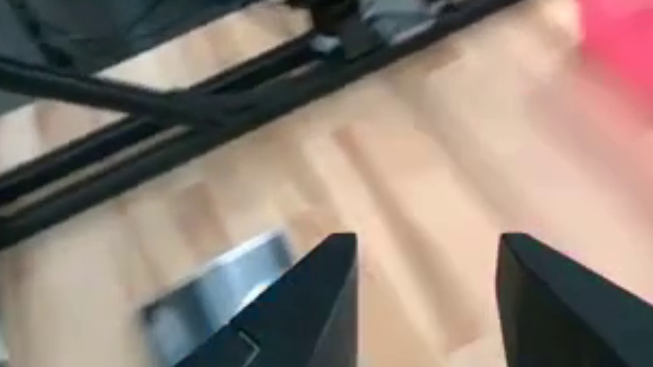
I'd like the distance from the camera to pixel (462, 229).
Around 51.6 cm.
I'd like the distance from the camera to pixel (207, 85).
Around 66.8 cm.
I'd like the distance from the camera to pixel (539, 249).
Around 9.8 cm.
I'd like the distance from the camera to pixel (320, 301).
Around 8.1 cm.
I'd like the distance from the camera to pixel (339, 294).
Around 8.3 cm.
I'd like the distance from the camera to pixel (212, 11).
Around 186.0 cm.
